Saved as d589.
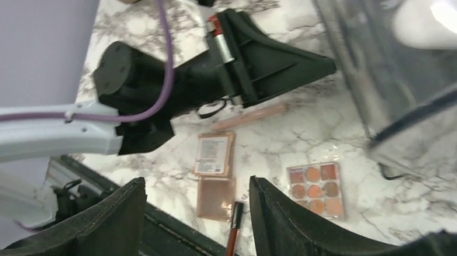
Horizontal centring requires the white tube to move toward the left.
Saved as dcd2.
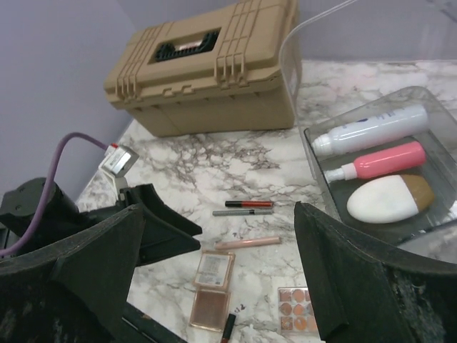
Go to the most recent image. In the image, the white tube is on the right.
